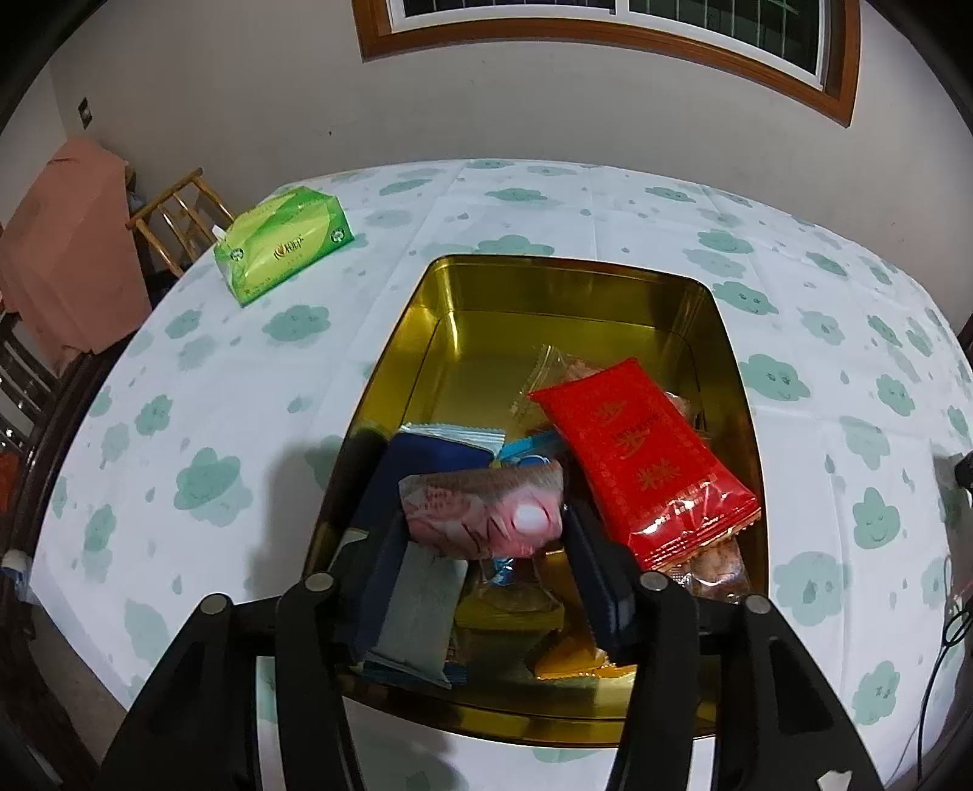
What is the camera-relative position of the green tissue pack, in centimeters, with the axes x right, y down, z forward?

(-19.2, -16.2, 29.2)

